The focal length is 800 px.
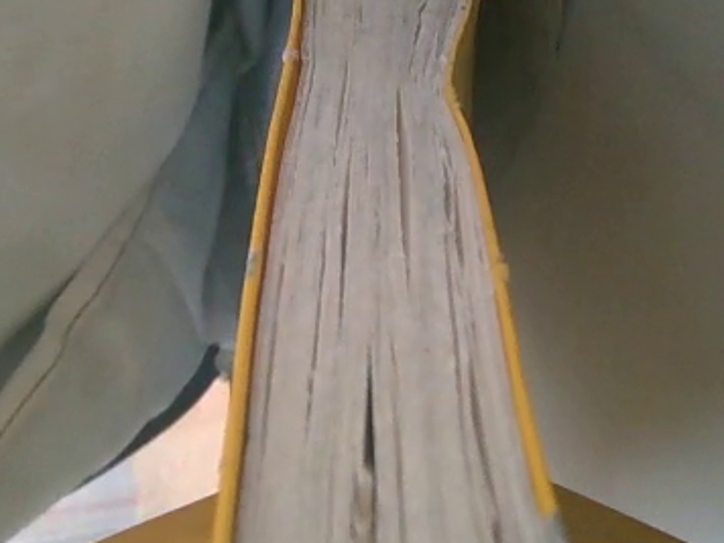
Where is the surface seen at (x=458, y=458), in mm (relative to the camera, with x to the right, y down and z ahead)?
(8, 15, 64)

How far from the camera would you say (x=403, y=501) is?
6.1cm

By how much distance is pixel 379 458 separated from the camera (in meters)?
0.063

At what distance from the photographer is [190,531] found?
7.6cm

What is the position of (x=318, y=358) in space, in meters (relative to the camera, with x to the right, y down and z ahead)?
(-0.004, 0.007, 0.068)

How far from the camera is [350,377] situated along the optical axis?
0.067 meters

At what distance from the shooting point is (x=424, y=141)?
8.3 centimetres

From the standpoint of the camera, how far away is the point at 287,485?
6.2cm

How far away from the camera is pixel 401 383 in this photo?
0.219ft

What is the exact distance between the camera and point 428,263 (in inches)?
2.91

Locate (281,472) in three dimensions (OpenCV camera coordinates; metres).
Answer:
(-0.006, 0.015, 0.062)

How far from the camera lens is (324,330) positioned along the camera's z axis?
0.069 m
